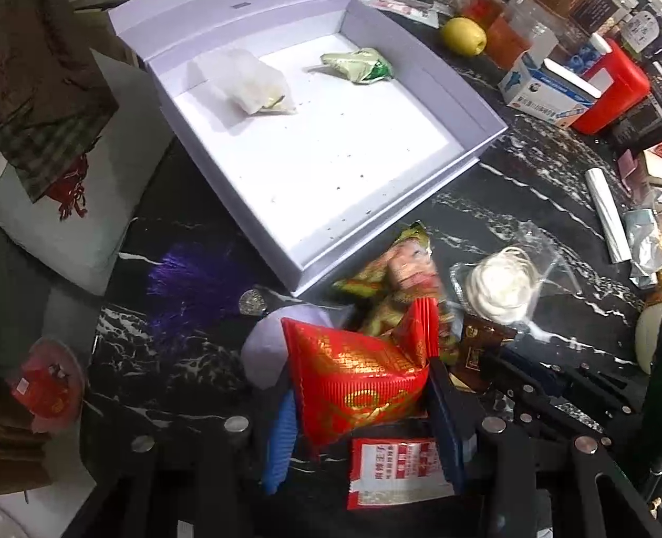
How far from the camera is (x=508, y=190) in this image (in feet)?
0.932

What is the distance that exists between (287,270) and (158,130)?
0.559 meters

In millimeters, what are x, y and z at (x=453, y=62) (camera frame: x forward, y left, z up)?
(329, -149, 266)

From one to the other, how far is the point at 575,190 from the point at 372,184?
27.7 cm

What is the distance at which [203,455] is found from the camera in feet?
0.209

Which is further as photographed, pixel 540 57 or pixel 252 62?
pixel 540 57

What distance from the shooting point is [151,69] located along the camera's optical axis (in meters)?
0.187

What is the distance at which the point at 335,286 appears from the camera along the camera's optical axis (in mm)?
201

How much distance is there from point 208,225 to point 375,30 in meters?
0.254

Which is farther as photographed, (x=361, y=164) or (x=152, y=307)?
(x=361, y=164)

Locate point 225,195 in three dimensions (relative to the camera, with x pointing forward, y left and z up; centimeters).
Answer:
(20.3, 7.1, 4.9)

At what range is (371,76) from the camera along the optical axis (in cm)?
27.7

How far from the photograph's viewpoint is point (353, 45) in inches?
11.65

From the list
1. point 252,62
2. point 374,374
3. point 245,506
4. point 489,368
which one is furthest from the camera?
point 252,62

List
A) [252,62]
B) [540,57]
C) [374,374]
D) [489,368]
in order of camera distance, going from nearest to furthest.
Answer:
[374,374] < [489,368] < [252,62] < [540,57]

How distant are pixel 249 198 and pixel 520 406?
228 mm

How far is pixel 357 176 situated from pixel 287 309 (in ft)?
0.399

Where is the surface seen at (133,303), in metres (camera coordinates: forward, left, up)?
(0.201, 0.143, -0.023)

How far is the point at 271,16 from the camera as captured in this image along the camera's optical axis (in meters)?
0.230

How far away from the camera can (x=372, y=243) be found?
24.1 cm

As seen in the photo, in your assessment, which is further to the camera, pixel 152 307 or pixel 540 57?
pixel 540 57

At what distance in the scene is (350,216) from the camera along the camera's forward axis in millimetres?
240

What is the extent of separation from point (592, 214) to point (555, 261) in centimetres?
12.6
